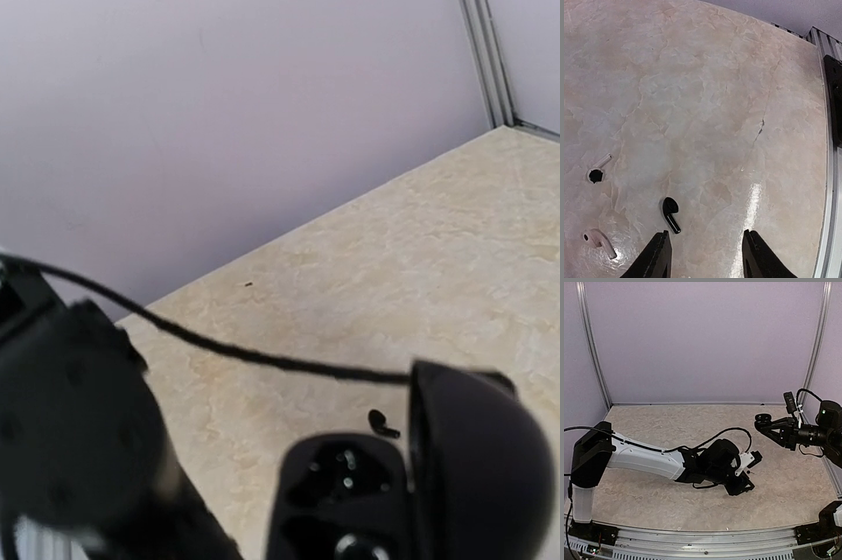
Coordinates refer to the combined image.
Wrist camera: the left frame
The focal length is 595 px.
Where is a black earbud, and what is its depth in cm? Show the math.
Pixel: (382, 423)
Opposite edges: (368, 412), (391, 438)
Apparent size = √((391 - 368)² + (438 - 412)²) = 35 px
Physical size ≈ 2.9 cm
Distance from the camera = focal length × physical size / apparent size = 595 × 2.9 / 35 = 49.3 cm
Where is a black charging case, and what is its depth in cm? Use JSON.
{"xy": [352, 491], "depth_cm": 9.2}
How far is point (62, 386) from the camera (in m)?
0.173
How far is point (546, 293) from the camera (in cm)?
56.1
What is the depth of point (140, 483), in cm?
16.4
